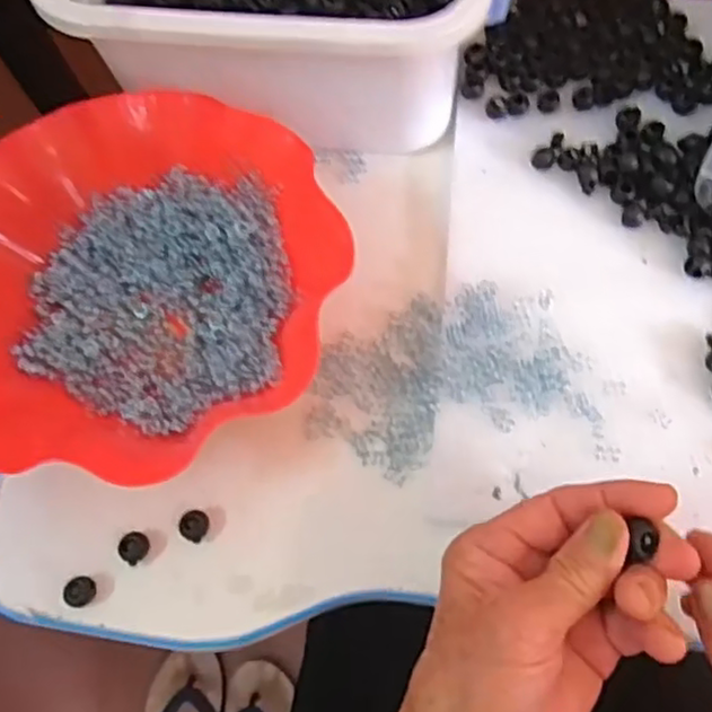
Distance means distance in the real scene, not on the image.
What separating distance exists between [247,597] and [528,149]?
312mm

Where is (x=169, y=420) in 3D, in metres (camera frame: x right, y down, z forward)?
(-0.099, 0.034, 0.413)

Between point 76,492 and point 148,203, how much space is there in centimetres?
17.5

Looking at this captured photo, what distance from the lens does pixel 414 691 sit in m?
0.285

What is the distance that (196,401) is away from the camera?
41.5cm

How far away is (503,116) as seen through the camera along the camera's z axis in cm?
48.3

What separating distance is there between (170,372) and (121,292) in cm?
6.3

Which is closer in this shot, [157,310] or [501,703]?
[501,703]

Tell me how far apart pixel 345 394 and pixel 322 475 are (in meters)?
0.048

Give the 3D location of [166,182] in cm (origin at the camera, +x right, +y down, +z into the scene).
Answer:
(-11.4, -10.6, 46.8)

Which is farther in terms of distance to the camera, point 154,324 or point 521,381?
point 154,324

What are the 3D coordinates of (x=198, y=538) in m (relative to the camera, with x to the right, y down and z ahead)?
(-0.082, 0.096, 0.406)

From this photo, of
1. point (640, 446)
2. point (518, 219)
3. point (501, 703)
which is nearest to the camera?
point (501, 703)

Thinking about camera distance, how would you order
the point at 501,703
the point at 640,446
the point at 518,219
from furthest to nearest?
1. the point at 518,219
2. the point at 640,446
3. the point at 501,703

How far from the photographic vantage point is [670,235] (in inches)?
17.56

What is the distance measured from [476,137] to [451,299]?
118 mm

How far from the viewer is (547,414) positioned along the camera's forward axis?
0.405m

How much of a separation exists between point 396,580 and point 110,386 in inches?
7.61

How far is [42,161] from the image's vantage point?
1.503 feet

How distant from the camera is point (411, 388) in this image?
425 mm

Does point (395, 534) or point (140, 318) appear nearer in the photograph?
point (395, 534)

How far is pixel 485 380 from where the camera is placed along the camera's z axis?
416mm

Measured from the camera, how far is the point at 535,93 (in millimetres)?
486
